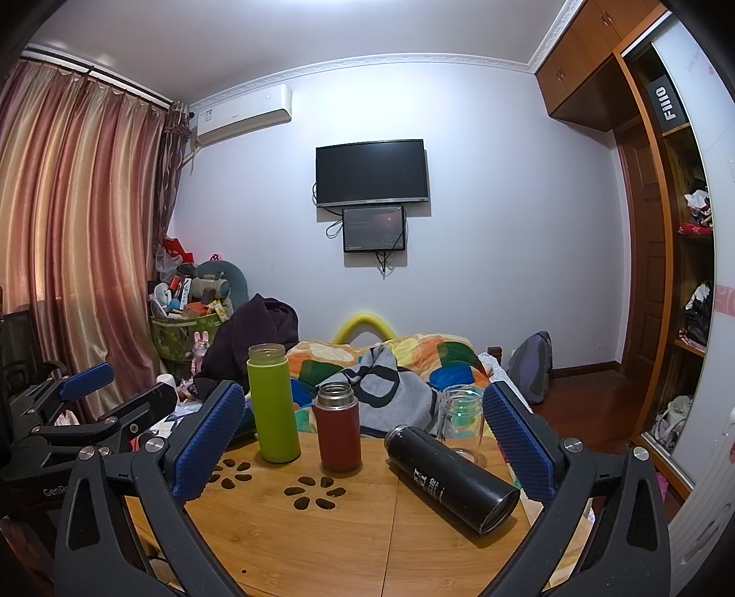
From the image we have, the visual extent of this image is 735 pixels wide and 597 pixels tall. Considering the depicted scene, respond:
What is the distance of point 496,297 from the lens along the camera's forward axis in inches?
70.38

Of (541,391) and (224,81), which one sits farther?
(224,81)

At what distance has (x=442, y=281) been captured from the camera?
1.834 meters

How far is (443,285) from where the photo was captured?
1836 mm

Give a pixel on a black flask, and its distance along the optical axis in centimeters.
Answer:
(453, 478), 26.0 centimeters

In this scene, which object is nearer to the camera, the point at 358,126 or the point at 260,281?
the point at 358,126

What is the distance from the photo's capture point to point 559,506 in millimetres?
43

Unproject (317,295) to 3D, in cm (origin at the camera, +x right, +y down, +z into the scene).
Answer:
(-30.2, -6.6, 198.0)

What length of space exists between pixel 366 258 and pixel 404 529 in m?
1.738

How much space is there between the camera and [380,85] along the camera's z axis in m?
1.657

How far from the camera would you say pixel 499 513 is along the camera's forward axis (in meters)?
0.209

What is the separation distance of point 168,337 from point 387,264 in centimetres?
162.6

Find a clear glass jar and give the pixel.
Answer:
[460, 425]

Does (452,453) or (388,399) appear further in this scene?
(388,399)

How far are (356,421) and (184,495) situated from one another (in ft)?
1.082

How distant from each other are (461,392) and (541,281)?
5.867ft

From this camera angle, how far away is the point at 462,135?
1641 mm

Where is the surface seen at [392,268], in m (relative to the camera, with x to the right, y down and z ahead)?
(0.214, -0.242, 1.872)

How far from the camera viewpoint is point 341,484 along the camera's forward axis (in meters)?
0.333
